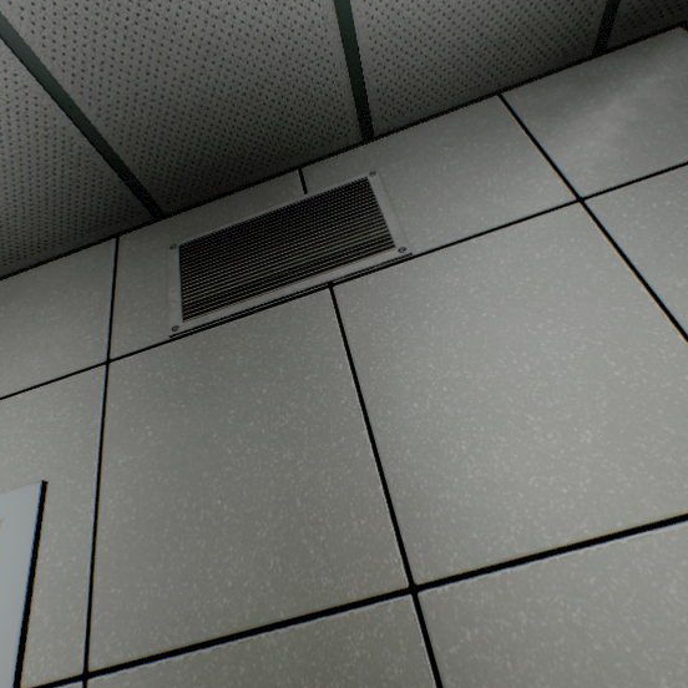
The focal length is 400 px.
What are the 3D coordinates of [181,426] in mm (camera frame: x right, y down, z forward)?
(-550, 284, 1343)

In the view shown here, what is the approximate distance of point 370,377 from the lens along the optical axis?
1267 millimetres

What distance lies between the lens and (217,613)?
40.7 inches

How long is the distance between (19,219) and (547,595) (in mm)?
2319

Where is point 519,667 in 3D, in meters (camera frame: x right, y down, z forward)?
(0.39, 0.72, 0.84)

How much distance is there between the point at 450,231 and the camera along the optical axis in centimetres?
148

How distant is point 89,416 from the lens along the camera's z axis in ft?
4.78

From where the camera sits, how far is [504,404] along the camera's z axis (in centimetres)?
113

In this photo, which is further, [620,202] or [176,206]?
[176,206]

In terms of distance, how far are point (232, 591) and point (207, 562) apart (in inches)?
4.4

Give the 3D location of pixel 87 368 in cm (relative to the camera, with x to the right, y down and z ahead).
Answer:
(-100, 10, 157)

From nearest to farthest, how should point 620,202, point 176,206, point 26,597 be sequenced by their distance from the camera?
point 26,597, point 620,202, point 176,206

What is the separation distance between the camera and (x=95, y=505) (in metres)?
1.28

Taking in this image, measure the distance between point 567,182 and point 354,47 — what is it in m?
0.91

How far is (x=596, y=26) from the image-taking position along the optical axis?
5.32 feet

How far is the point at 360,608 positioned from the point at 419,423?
0.51 metres

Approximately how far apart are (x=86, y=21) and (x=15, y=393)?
1329 millimetres

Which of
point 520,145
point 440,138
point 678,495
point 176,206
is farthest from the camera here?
point 176,206

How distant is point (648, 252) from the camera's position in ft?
4.10

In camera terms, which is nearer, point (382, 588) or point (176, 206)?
point (382, 588)

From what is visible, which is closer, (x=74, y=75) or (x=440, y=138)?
(x=74, y=75)

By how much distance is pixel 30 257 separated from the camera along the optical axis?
6.24 ft

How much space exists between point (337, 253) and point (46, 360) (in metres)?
1.27
